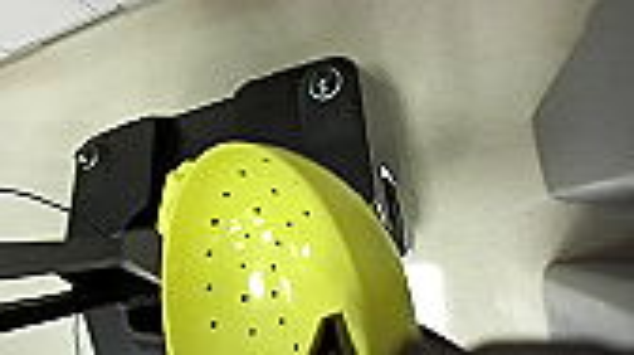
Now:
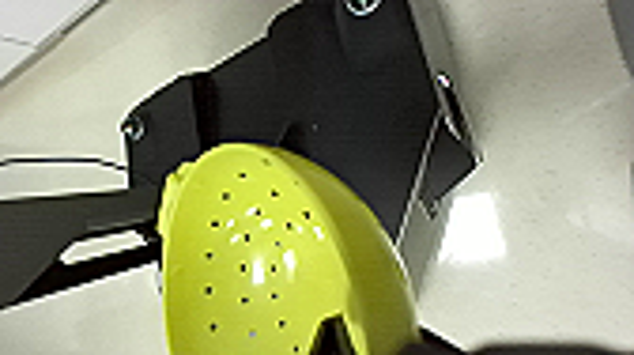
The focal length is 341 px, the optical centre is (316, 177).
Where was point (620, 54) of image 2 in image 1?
[541, 172]
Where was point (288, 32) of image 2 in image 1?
[255, 98]
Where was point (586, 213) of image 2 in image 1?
[503, 309]
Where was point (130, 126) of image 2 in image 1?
[83, 155]
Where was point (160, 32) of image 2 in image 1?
[141, 65]
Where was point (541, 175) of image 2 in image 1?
[468, 267]
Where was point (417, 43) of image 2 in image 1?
[363, 136]
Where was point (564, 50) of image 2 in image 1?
[496, 158]
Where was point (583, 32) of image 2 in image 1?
[512, 146]
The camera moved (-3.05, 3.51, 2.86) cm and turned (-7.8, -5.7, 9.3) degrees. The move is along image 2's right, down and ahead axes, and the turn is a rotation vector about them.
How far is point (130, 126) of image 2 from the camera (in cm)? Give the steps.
Same point in image 1: (83, 155)
Lens distortion: small
With the camera's turn undone = (83, 155) rotated by (7.8, 5.7, -9.3) degrees = (123, 144)
Shift in y = 144 − 126 = 18 px
Pixels from centre = 144 − 177 = -33 px
Depth = (focal length × move down − pixels from centre × move ahead) ÷ shift = (341 × 3.51 − (-33) × 2.86) ÷ 18 = (1196.91 − (-94.38)) ÷ 18 = 1291.29 ÷ 18 = 71.7 cm
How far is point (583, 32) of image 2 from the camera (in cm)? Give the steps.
Same point in image 1: (512, 146)
Lens distortion: small
With the camera's turn undone = (512, 146) rotated by (7.8, 5.7, -9.3) degrees = (554, 57)
Shift in x = 554 − 583 = -29 px
Pixels from centre = 554 − 316 = 238 px
Depth = (focal length × move right − pixels from centre × move ahead) ÷ shift = (341 × (-3.05) − 238 × 2.86) ÷ (-29) = (-1040.05 − 680.68) ÷ (-29) = -1720.73 ÷ (-29) = 59.3 cm
